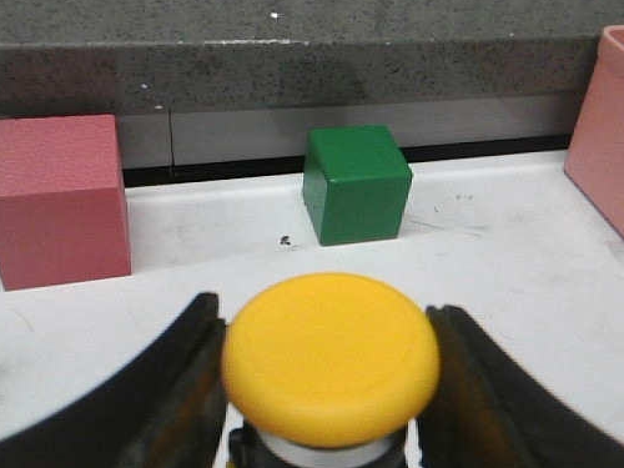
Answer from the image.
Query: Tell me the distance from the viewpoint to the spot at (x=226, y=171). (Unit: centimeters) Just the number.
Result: 38.8
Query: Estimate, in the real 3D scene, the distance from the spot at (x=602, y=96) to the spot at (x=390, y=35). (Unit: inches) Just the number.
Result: 5.5
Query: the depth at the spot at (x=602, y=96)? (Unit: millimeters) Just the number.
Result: 368
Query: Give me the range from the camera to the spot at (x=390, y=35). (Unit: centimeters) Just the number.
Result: 34.4
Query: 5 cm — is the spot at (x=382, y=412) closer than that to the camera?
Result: no
